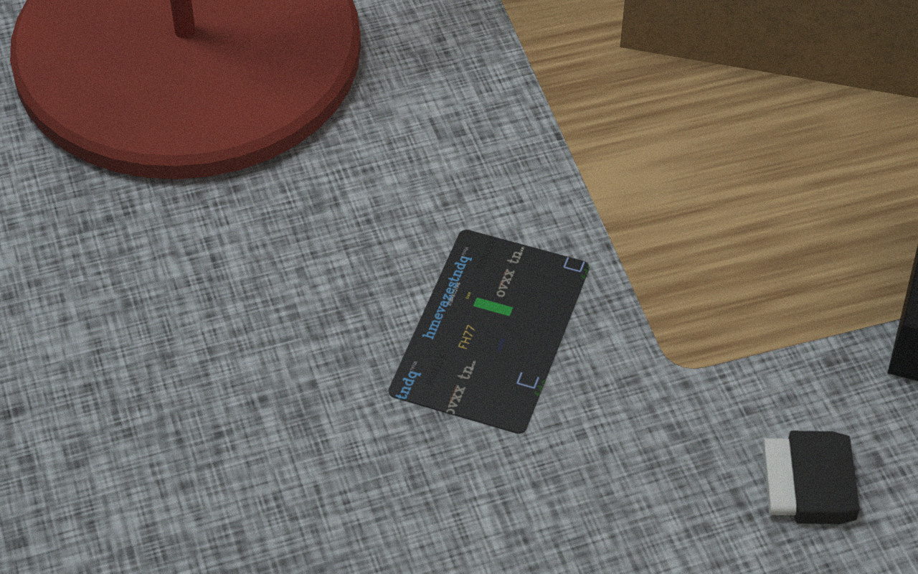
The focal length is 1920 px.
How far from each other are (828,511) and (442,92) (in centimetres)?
25.2

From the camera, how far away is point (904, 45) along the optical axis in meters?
0.792

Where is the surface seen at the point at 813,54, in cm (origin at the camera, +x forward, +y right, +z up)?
(80.8, 14.9, 9.7)

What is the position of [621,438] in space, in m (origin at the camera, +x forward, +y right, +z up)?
(0.704, 0.060, -0.056)

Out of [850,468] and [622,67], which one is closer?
[850,468]

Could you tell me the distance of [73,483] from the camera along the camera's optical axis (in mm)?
690

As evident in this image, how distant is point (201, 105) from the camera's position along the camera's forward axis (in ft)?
2.585

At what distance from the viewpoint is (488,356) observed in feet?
2.381

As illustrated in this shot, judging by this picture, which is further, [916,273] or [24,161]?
[24,161]

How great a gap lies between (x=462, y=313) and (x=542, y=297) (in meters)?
0.032

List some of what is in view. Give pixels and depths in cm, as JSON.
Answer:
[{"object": "card", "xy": [490, 331], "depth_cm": 73.3}]

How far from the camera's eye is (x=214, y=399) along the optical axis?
714 mm

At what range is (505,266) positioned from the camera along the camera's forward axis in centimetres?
75.3

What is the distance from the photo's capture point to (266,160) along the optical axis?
30.86 inches

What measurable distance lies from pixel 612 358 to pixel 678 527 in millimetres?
77

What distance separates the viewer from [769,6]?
0.792 meters

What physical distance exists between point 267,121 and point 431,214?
0.078 metres

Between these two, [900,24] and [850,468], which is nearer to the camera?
[850,468]
